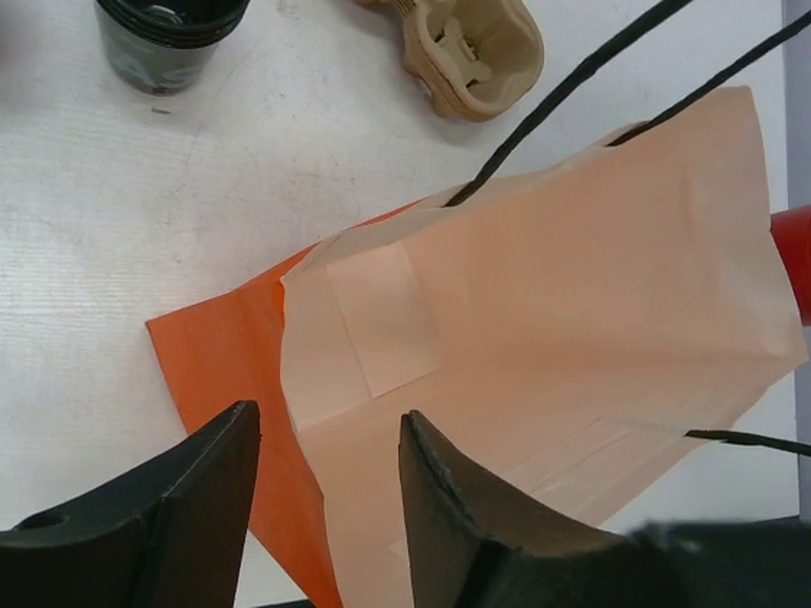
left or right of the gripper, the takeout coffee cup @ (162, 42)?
Left, as far as I can tell.
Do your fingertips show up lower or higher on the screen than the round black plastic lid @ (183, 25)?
In the picture, the fingertips appear lower than the round black plastic lid @ (183, 25).
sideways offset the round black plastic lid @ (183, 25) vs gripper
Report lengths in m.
It comes to 0.081 metres to the left.
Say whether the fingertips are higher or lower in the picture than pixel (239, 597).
The fingertips are higher in the picture.
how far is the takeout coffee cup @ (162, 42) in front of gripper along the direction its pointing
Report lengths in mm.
About 230 millimetres along the axis.
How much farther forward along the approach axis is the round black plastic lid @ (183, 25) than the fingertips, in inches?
Approx. 9.0 inches.
